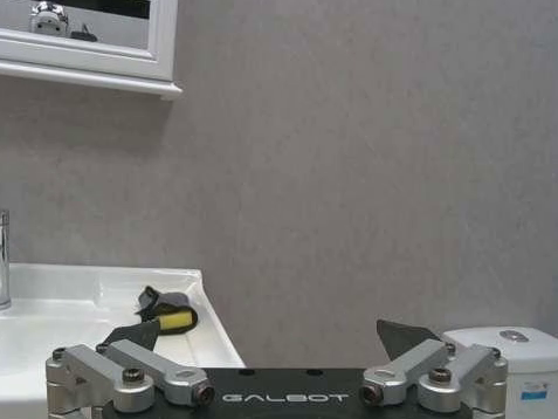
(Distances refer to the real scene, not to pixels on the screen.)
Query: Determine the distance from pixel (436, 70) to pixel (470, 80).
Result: approx 103 millimetres
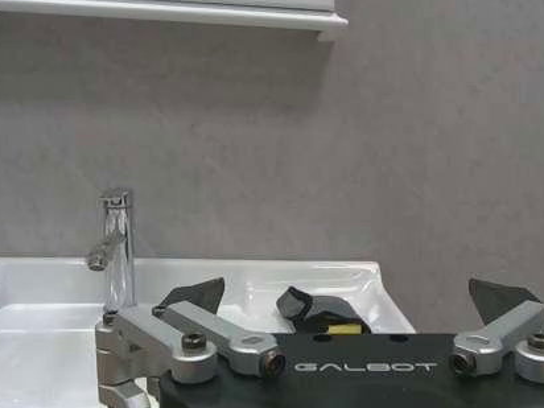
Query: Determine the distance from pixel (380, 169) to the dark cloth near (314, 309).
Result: approx 292 millimetres
